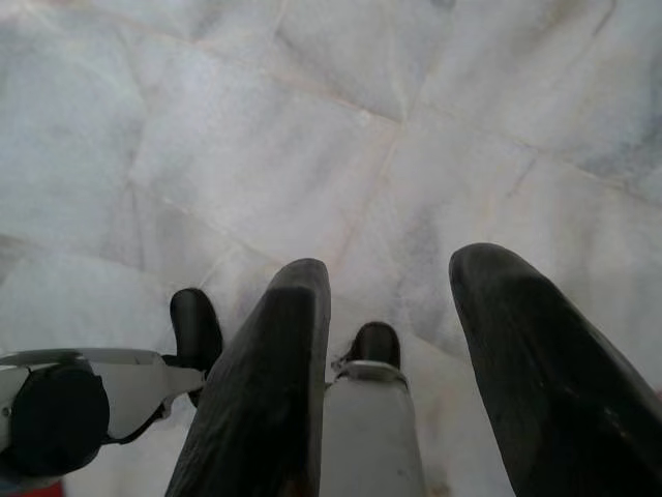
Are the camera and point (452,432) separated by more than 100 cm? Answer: No
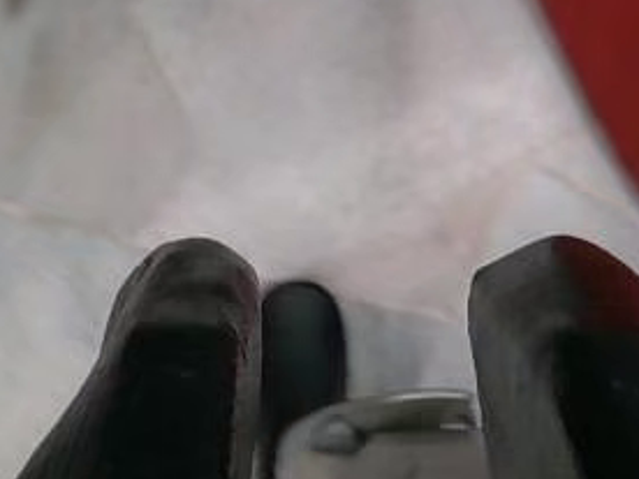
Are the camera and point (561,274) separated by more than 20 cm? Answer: No
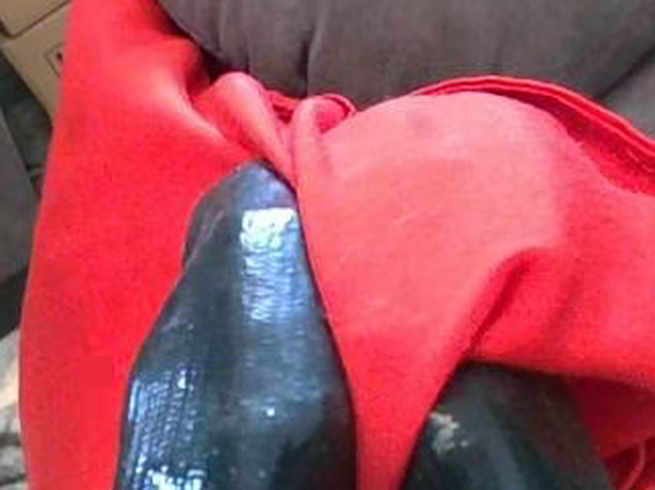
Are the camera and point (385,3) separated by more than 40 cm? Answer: No
